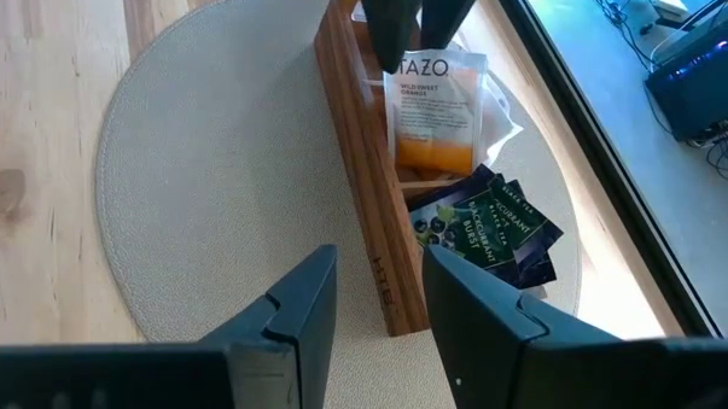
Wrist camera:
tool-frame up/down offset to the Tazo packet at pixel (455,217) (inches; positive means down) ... 1.6
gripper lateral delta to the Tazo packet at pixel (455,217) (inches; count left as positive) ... -2.1
